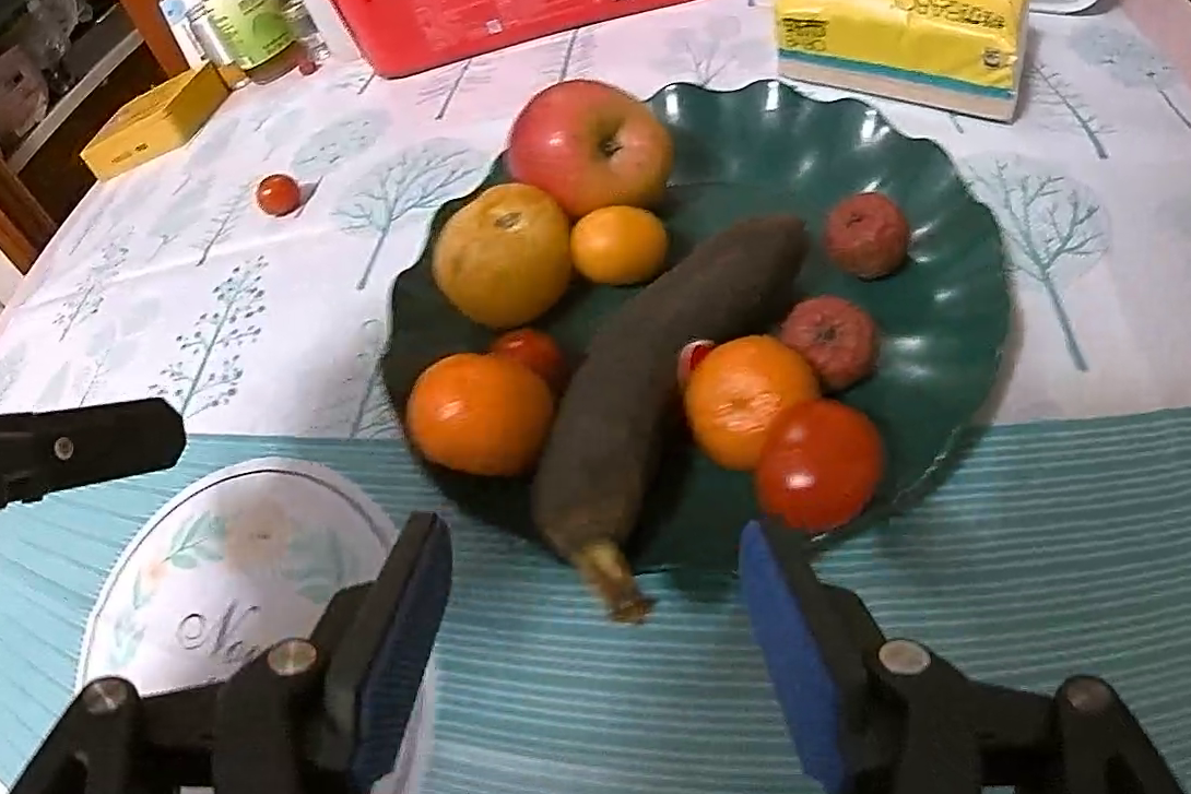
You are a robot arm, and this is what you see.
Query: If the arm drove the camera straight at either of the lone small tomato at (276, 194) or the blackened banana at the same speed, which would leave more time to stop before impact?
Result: The lone small tomato
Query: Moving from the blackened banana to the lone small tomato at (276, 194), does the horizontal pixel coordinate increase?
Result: No
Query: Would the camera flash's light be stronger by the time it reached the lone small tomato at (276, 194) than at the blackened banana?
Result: No
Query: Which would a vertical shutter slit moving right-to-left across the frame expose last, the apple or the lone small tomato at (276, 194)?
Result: The lone small tomato
